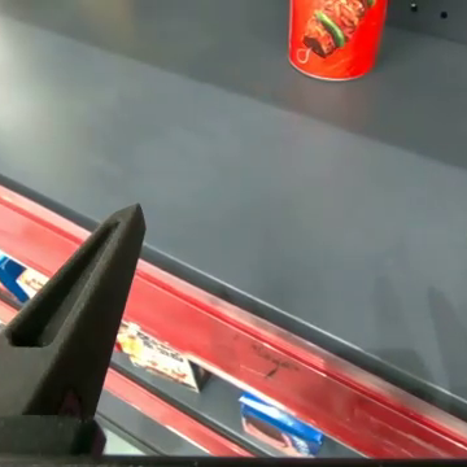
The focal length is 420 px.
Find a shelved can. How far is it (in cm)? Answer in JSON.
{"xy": [335, 25], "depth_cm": 28.6}
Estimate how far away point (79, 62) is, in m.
0.336
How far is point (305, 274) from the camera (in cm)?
22.0
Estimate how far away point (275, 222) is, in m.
0.239
